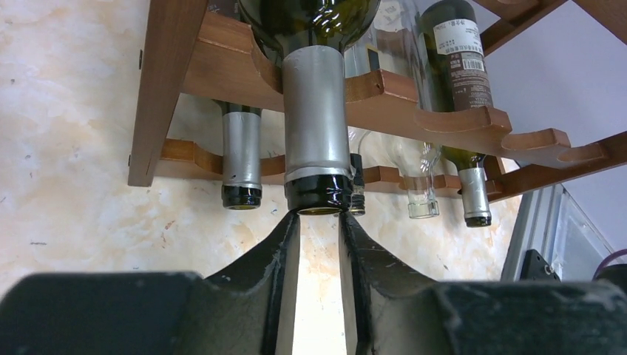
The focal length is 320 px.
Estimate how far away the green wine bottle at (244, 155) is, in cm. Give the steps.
Real span ≈ 2.5 cm
Opposite edges: (223, 155), (258, 155)
Apparent span = 258 − 223 = 35 px
Distance = focal length × real span / apparent span = 320 × 2.5 / 35 = 22.9 cm
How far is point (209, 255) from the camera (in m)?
0.237
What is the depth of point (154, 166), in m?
0.198
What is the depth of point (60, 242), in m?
0.195
